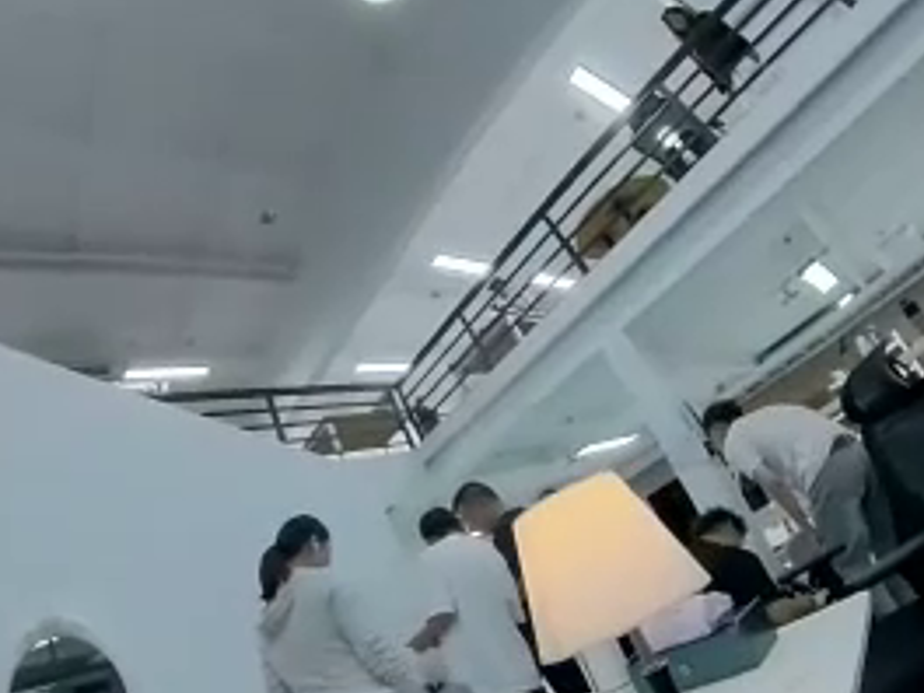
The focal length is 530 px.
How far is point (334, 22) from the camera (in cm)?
403.4
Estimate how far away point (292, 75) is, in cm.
435.5
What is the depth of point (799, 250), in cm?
380.4
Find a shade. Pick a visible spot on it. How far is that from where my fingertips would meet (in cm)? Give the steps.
Where the fingertips would meet: at (416, 678), depth ≈ 10.7 cm
Shade: at (596, 554), depth ≈ 53.2 cm
Forward = object depth − fingertip depth = 53.2 − 10.7 = 42.5 cm
Right of the fingertips ≈ 16.0 cm
Down from the fingertips ≈ 7.8 cm
Straight-line distance = √(forward² + right² + down²) = √(42.5² + 16.0² + 7.8²) = 46.1 cm
